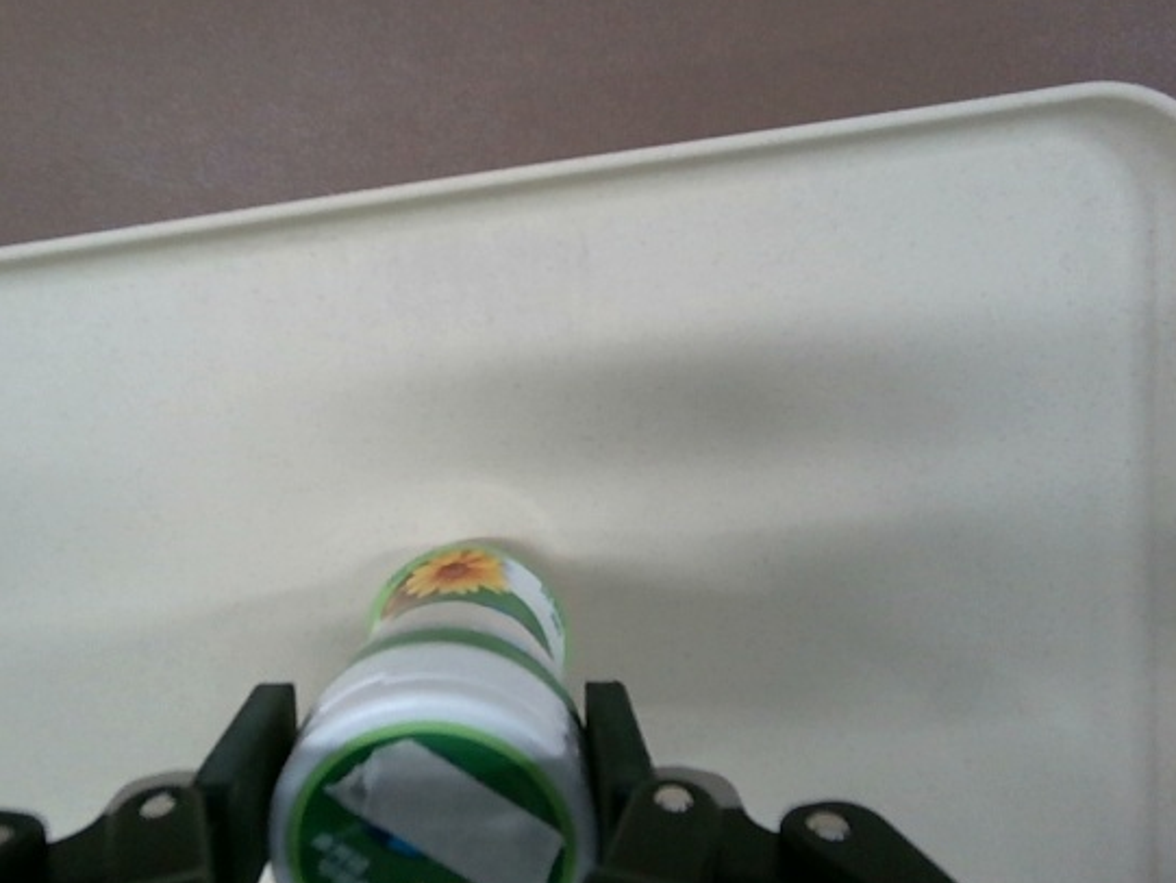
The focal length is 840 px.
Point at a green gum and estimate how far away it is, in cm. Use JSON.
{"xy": [433, 781], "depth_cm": 12.8}
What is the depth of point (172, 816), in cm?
10.2
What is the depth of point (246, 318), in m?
0.214
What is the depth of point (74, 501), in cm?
22.3
